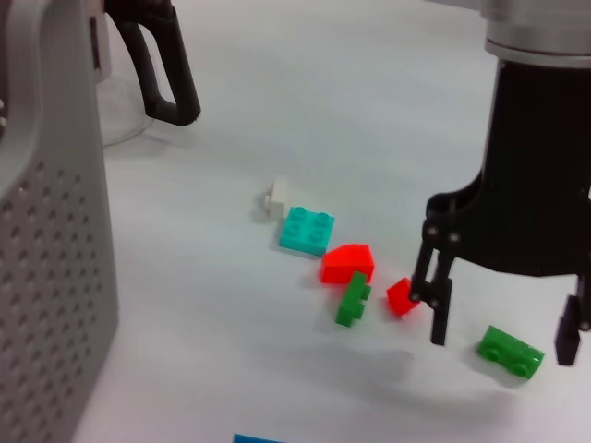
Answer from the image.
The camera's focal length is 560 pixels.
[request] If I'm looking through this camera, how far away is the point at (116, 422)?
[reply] about 267 millimeters
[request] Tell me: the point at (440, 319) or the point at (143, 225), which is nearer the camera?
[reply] the point at (440, 319)
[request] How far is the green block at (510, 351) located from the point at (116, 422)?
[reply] about 205 millimeters
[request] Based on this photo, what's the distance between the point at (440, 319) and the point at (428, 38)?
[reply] about 421 millimeters
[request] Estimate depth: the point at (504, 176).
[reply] about 224 millimeters
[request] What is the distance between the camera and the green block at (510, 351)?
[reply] about 306 millimeters
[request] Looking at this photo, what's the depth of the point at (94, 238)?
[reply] about 234 millimeters
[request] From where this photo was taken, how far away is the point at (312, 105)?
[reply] about 492 millimeters
